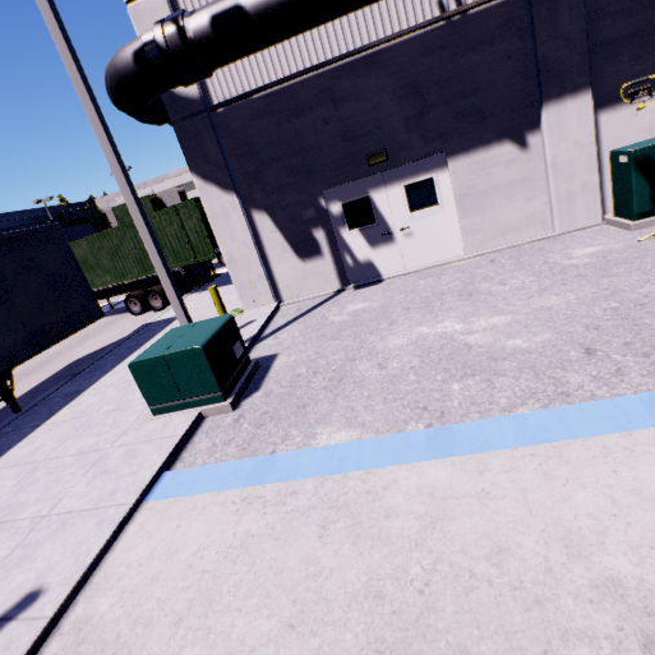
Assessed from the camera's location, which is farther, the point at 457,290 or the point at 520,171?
the point at 520,171

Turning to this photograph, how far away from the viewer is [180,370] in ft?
20.2

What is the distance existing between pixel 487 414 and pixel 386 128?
7.32 m

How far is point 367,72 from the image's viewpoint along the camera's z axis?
8.90 meters

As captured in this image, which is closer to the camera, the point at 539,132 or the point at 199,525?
the point at 199,525

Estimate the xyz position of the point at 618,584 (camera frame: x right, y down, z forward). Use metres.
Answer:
(1.78, 1.57, 2.58)

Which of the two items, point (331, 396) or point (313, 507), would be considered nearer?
point (313, 507)

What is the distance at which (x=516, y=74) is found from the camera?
8.61 metres

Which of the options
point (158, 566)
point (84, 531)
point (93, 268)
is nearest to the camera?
point (158, 566)

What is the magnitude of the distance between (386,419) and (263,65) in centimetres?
844

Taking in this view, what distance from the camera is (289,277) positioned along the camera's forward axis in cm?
1094

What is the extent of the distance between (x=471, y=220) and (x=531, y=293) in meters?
3.42

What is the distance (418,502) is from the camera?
3.60m

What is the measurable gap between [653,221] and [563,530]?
7970mm

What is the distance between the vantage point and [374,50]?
8.73m

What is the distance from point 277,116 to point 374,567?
30.8ft

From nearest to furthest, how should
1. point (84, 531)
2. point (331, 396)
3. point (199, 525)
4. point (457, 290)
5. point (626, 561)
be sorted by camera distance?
point (626, 561), point (199, 525), point (84, 531), point (331, 396), point (457, 290)

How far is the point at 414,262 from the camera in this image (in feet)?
34.3

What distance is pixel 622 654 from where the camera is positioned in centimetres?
227

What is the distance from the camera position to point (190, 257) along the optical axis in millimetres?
15120

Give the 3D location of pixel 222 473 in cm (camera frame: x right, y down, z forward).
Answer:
(-124, 170, 481)

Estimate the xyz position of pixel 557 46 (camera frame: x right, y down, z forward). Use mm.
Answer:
(4598, -5643, 8178)

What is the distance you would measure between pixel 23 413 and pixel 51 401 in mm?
562
